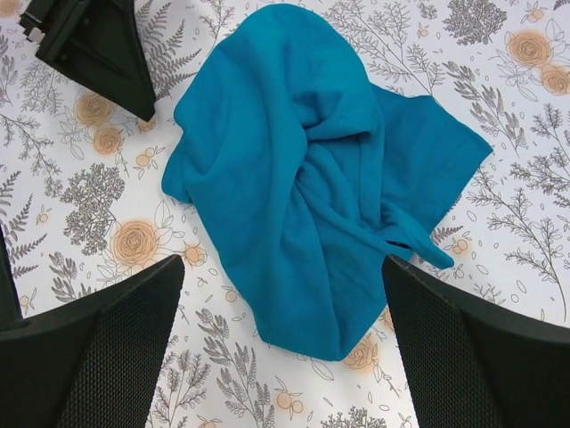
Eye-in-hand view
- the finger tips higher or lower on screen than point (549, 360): higher
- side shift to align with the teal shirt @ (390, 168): 8.5 cm to the right
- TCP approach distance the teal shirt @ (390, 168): 12.9 cm
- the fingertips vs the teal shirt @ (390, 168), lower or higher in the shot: lower
